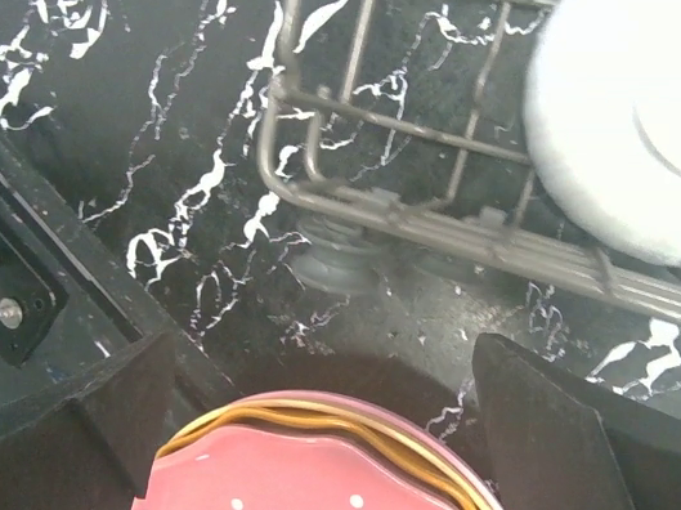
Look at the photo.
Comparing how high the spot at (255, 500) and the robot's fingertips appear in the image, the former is lower.
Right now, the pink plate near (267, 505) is 13.4 cm from the gripper tips.
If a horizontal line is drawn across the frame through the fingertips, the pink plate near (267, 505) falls below it.
